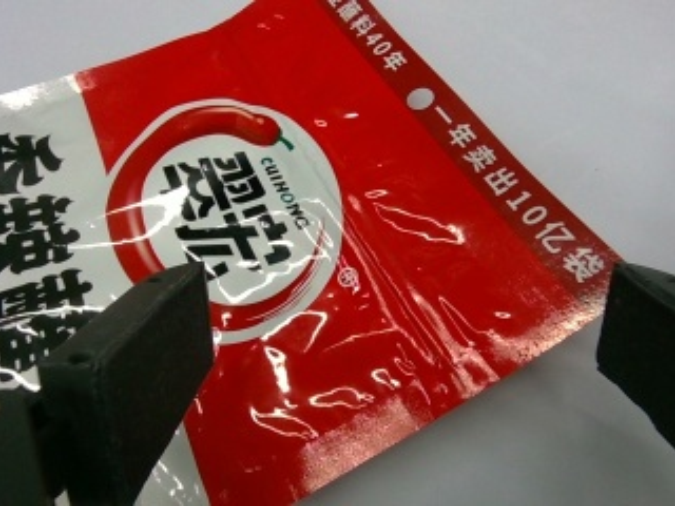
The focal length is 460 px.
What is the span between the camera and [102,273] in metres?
0.122

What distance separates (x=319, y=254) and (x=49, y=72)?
126mm

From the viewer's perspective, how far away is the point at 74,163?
142mm

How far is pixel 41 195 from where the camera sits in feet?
0.444

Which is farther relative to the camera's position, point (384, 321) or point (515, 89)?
point (515, 89)

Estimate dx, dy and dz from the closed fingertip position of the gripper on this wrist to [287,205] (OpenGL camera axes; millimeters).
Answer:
(-29, 19, -16)

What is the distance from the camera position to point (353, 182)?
5.05 inches

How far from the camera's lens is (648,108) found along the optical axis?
0.500ft

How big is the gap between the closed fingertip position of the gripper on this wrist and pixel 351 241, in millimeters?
17

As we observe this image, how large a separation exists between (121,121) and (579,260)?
0.141 meters

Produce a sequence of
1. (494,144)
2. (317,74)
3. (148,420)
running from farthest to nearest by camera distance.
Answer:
(317,74), (494,144), (148,420)

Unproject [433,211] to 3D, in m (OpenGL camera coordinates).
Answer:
(0.025, 0.011, -0.118)

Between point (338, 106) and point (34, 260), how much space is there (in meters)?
0.094

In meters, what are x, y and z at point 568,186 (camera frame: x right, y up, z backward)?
(0.072, 0.021, -0.137)

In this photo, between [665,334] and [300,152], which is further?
[300,152]

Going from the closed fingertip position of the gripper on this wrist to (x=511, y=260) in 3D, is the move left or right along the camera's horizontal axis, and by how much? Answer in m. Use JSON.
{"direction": "right", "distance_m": 0.025}

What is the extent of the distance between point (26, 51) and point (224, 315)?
13.7 cm

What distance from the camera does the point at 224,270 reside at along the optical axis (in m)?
0.121

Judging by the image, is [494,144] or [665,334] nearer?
[665,334]

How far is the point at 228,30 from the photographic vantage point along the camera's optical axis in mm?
169

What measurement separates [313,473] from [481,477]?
3.7 cm

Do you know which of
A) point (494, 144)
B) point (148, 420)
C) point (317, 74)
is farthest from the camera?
point (317, 74)

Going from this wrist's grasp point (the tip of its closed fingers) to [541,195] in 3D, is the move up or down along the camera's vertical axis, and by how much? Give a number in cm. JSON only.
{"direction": "up", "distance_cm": 2.1}

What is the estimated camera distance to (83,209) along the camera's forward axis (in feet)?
0.436

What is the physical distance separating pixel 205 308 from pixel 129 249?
50 millimetres

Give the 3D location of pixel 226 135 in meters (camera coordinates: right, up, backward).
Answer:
(-0.034, 0.036, -0.144)

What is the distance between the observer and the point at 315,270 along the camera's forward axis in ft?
0.384
